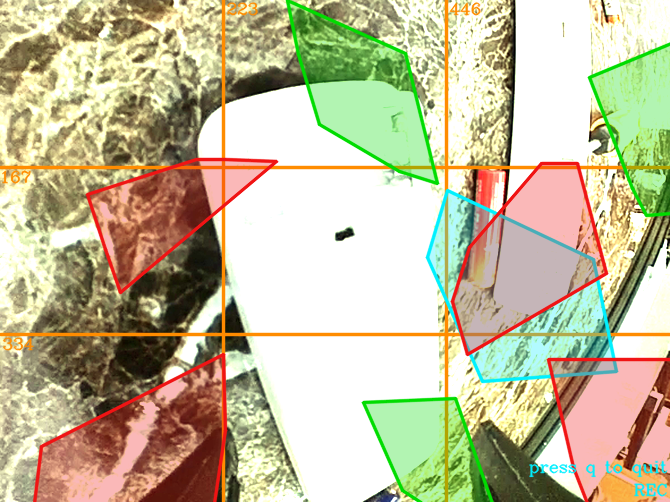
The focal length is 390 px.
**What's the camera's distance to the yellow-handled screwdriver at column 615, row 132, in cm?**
Maybe 14.7 centimetres.

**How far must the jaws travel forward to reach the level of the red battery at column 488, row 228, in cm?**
Estimated 6.1 centimetres.

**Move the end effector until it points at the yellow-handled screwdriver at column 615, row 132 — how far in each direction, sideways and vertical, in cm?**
Move 12.3 centimetres right and 7.3 centimetres up.

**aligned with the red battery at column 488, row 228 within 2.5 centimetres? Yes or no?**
No.

